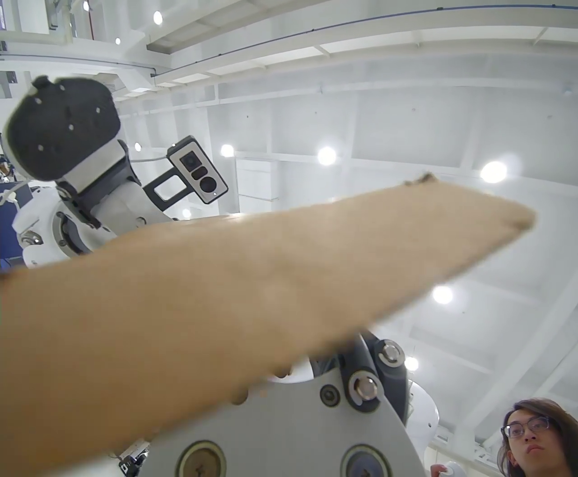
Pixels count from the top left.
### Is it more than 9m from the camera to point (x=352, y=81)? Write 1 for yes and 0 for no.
0

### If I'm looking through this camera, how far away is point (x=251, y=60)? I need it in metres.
around 4.85m

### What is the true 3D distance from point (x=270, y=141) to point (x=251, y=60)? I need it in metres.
around 1.85m

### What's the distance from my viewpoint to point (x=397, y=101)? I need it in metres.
around 4.56m

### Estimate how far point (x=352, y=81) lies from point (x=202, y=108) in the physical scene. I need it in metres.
around 4.37m

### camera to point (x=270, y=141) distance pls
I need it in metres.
around 5.91m

